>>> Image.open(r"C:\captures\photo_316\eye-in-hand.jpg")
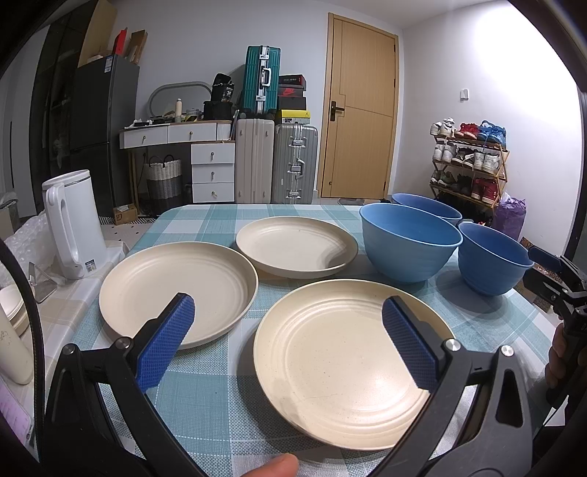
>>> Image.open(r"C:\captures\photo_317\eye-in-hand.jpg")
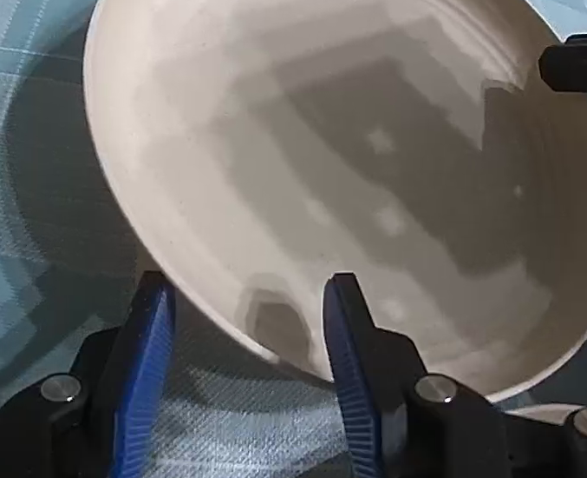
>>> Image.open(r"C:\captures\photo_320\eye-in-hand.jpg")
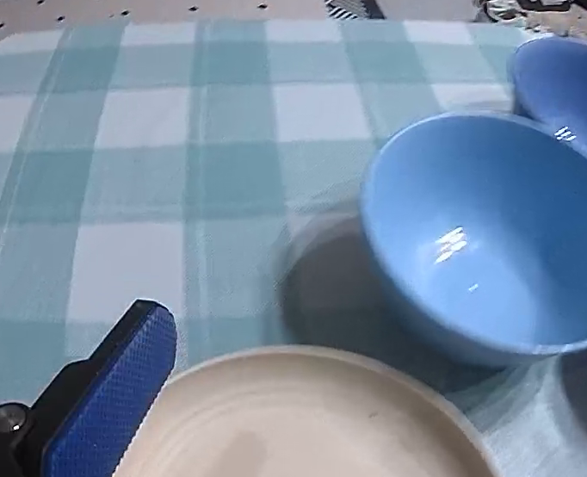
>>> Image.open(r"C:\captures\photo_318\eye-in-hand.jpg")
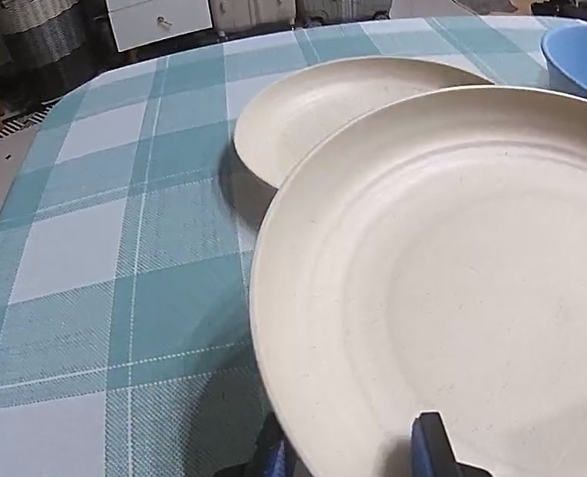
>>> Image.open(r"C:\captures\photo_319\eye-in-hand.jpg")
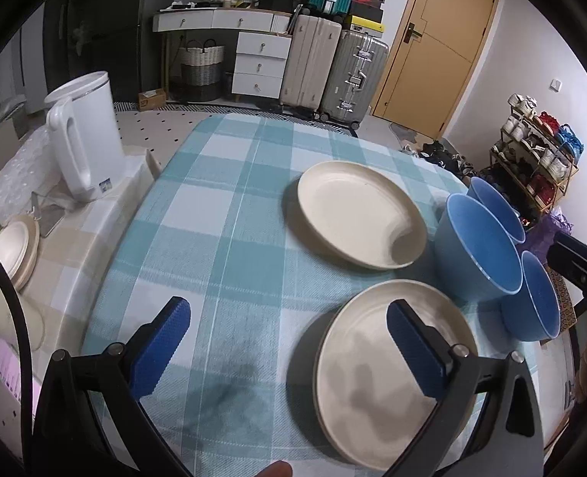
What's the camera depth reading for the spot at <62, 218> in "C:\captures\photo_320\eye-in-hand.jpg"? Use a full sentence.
The spot at <62, 218> in "C:\captures\photo_320\eye-in-hand.jpg" is at a depth of 1.5 feet.
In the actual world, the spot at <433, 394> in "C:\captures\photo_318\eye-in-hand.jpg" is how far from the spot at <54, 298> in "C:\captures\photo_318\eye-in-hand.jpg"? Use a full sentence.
The spot at <433, 394> in "C:\captures\photo_318\eye-in-hand.jpg" and the spot at <54, 298> in "C:\captures\photo_318\eye-in-hand.jpg" sit about 0.9 feet from each other.
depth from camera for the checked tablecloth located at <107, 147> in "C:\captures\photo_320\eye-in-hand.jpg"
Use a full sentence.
Along the camera's viewing axis, the checked tablecloth located at <107, 147> in "C:\captures\photo_320\eye-in-hand.jpg" is 1.6 feet out.
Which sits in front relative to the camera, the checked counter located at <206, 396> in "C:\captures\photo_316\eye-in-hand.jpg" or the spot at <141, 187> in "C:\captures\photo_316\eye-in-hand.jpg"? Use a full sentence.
Between the checked counter located at <206, 396> in "C:\captures\photo_316\eye-in-hand.jpg" and the spot at <141, 187> in "C:\captures\photo_316\eye-in-hand.jpg", the one more in the foreground is the checked counter located at <206, 396> in "C:\captures\photo_316\eye-in-hand.jpg".
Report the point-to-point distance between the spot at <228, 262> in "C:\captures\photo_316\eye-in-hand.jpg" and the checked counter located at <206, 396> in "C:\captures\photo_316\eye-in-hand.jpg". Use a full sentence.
The spot at <228, 262> in "C:\captures\photo_316\eye-in-hand.jpg" and the checked counter located at <206, 396> in "C:\captures\photo_316\eye-in-hand.jpg" are 0.7 feet apart.
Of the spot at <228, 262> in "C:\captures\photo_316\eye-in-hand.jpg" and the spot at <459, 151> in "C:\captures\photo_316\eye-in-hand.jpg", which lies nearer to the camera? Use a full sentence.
From the camera's viewpoint, the closer of the spot at <228, 262> in "C:\captures\photo_316\eye-in-hand.jpg" and the spot at <459, 151> in "C:\captures\photo_316\eye-in-hand.jpg" is the spot at <228, 262> in "C:\captures\photo_316\eye-in-hand.jpg".
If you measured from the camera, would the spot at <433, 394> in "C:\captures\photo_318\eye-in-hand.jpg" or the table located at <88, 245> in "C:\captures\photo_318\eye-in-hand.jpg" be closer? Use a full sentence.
Comparing the spot at <433, 394> in "C:\captures\photo_318\eye-in-hand.jpg" and the table located at <88, 245> in "C:\captures\photo_318\eye-in-hand.jpg", the smaller distance from the camera belongs to the spot at <433, 394> in "C:\captures\photo_318\eye-in-hand.jpg".
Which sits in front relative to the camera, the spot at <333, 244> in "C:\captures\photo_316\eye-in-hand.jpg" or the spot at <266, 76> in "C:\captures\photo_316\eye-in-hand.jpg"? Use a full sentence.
Looking at the spot at <333, 244> in "C:\captures\photo_316\eye-in-hand.jpg" and the spot at <266, 76> in "C:\captures\photo_316\eye-in-hand.jpg", what sits nearer the lens is the spot at <333, 244> in "C:\captures\photo_316\eye-in-hand.jpg".
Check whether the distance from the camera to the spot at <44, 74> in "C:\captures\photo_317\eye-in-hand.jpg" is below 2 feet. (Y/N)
Y.
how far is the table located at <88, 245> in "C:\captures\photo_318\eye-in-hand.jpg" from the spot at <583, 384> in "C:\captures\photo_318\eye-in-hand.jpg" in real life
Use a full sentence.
The estimated distance from the table located at <88, 245> in "C:\captures\photo_318\eye-in-hand.jpg" to the spot at <583, 384> in "C:\captures\photo_318\eye-in-hand.jpg" is 1.1 feet.
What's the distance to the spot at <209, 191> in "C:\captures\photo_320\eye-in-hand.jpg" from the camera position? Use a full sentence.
From the lens, the spot at <209, 191> in "C:\captures\photo_320\eye-in-hand.jpg" is about 1.6 feet away.
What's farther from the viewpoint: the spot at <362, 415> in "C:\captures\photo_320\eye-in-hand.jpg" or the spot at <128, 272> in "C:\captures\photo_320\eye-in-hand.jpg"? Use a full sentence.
Ranking the spot at <362, 415> in "C:\captures\photo_320\eye-in-hand.jpg" and the spot at <128, 272> in "C:\captures\photo_320\eye-in-hand.jpg" by depth, the farther comes out as the spot at <128, 272> in "C:\captures\photo_320\eye-in-hand.jpg".
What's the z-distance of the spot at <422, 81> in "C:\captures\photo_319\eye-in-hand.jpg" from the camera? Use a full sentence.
The camera is separated from the spot at <422, 81> in "C:\captures\photo_319\eye-in-hand.jpg" by 6.6 feet.
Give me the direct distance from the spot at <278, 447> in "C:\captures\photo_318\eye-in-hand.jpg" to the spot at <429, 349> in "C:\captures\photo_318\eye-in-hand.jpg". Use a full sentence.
Measured point to point, the spot at <278, 447> in "C:\captures\photo_318\eye-in-hand.jpg" and the spot at <429, 349> in "C:\captures\photo_318\eye-in-hand.jpg" are 0.2 feet apart.
